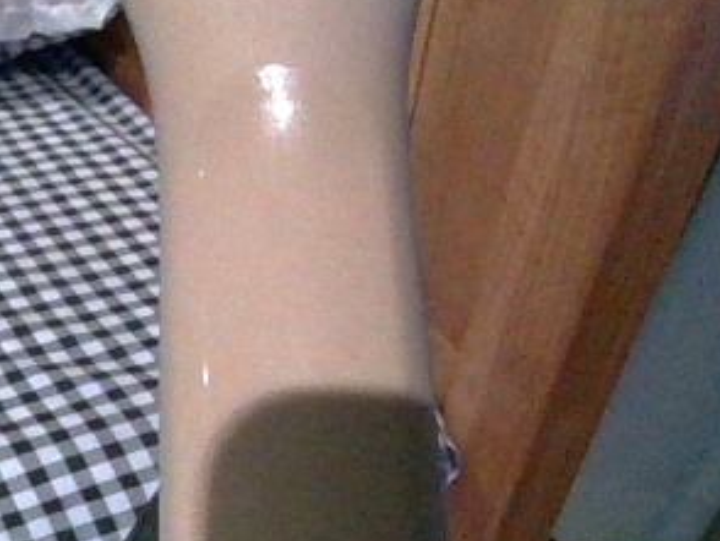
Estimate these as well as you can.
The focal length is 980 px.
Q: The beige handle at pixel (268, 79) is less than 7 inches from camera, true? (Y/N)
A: Y
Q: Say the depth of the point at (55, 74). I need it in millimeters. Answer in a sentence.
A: The point at (55, 74) lies at roughly 873 millimeters from the camera.
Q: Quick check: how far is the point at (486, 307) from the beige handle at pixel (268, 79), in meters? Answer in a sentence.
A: The estimated distance from the beige handle at pixel (268, 79) to the point at (486, 307) is 0.46 meters.
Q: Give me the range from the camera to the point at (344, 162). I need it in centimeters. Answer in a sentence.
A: The point at (344, 162) appears at a camera distance of 8 centimeters.
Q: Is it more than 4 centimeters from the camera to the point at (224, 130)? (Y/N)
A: Y
